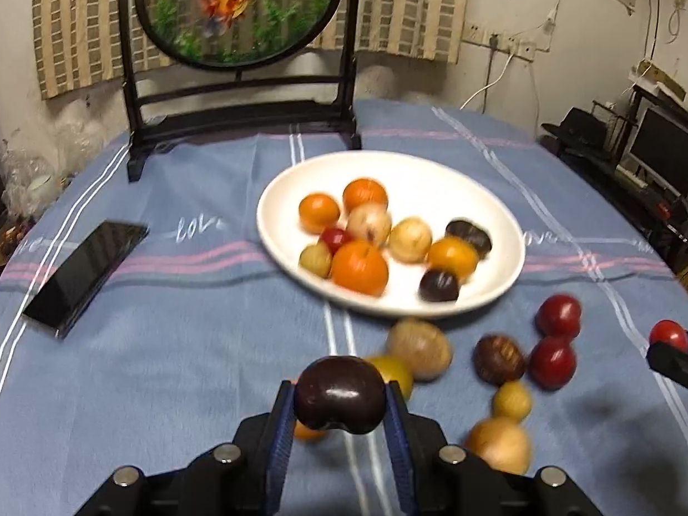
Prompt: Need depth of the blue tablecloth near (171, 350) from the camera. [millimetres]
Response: Depth: 223 millimetres.

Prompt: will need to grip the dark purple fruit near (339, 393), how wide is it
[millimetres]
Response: Around 31 millimetres, I'd say.

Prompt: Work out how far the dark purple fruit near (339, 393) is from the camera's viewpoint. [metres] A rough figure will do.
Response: That's 0.11 metres.

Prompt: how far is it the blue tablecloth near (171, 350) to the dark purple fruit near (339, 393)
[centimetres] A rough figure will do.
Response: The distance is about 17 centimetres.

